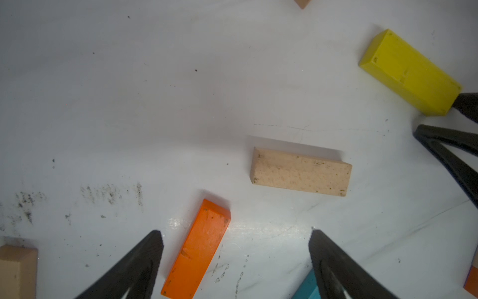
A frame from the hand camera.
**Question:** Is the orange block @ 213,218 on the gripper's line, within 2 cm?
[1] Yes
[2] No
**Answer:** 2

**Question:** Tell me the along-axis distance from the gripper's tips to the yellow block @ 392,61.
[1] 9.1 cm
[2] 36.0 cm
[3] 18.1 cm
**Answer:** 1

**Question:** What move in the gripper's own frame would carry the fingertips to the beige block @ 281,169?
[1] right 3.9 cm; up 0.5 cm; forward 5.9 cm
[2] left 3.9 cm; up 0.5 cm; forward 5.9 cm
**Answer:** 1

**Question:** How far ahead, along the approach direction, is the orange block @ 213,218 from the gripper fingers?
[1] 4.2 cm
[2] 6.5 cm
**Answer:** 1

**Question:** is the yellow block @ 392,61 left of the jaws
[1] No
[2] Yes
**Answer:** 1

**Question:** For the tool to point directly at the yellow block @ 392,61, does it move up or down in the camera picture?
[1] down
[2] up
**Answer:** 2

